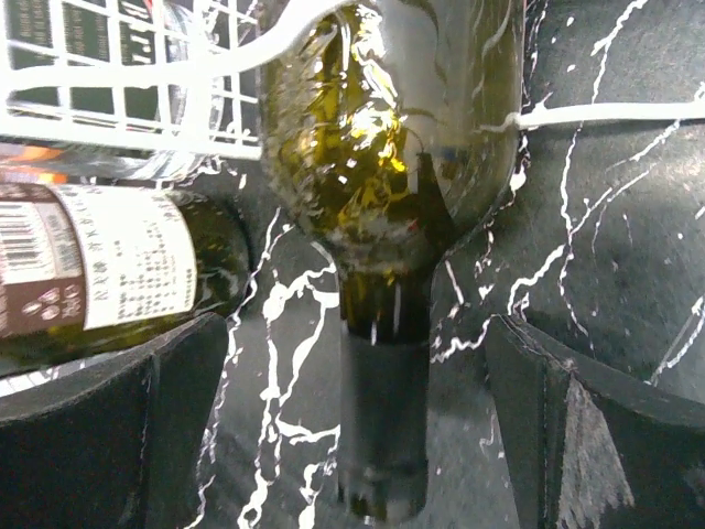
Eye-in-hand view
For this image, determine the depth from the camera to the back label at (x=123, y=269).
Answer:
0.190 metres
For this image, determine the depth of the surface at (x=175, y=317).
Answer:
0.214 metres
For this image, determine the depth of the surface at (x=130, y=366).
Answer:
0.101 metres
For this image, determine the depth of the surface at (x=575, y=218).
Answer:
0.155 metres
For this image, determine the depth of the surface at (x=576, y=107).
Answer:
0.152 metres
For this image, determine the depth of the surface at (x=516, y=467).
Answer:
0.120 metres
